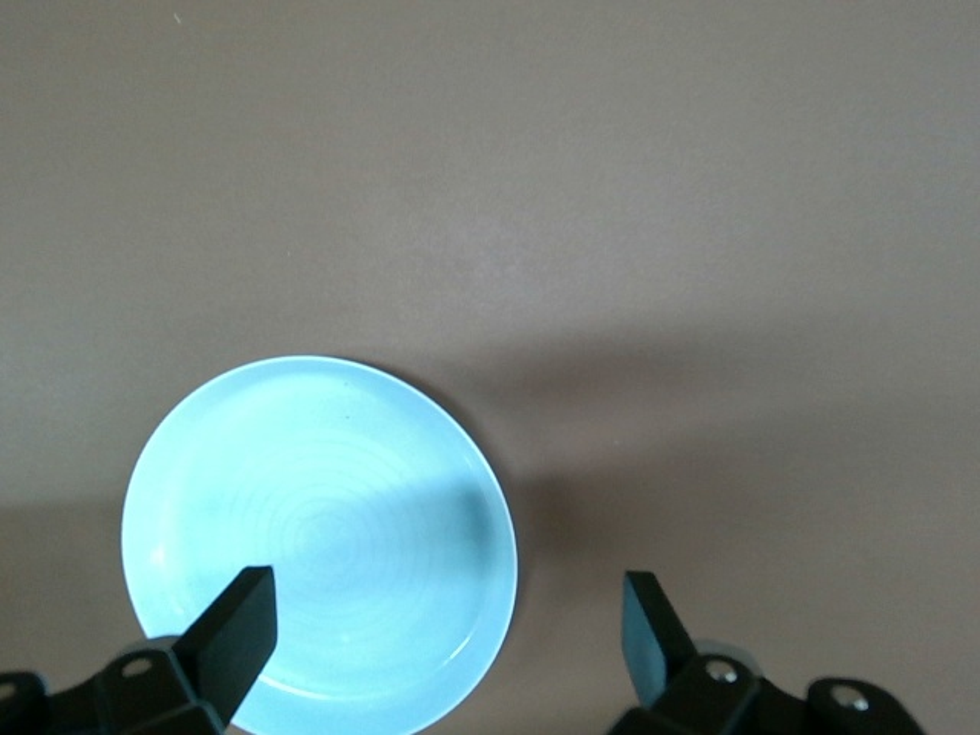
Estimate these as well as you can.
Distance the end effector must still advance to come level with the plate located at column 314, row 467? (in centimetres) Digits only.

11.6

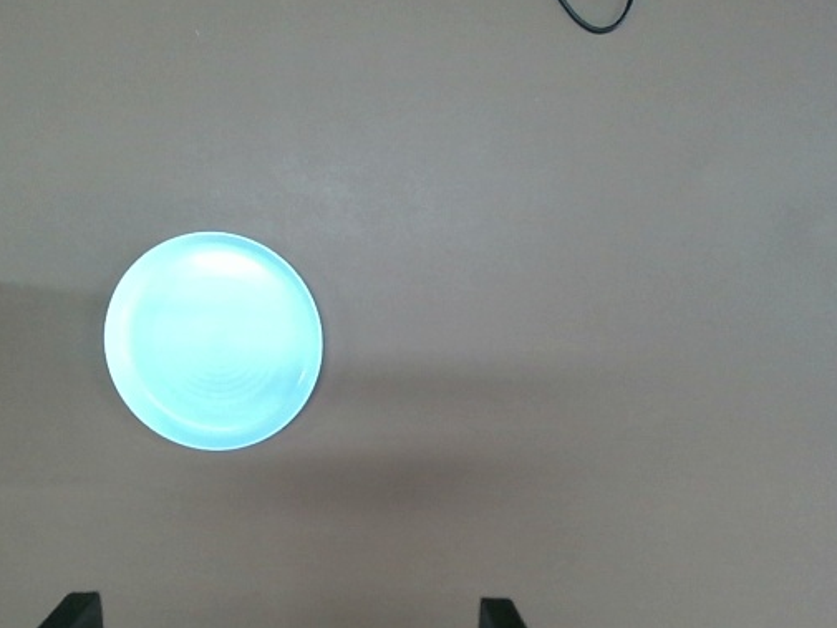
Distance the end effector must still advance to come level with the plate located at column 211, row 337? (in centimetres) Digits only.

40.0

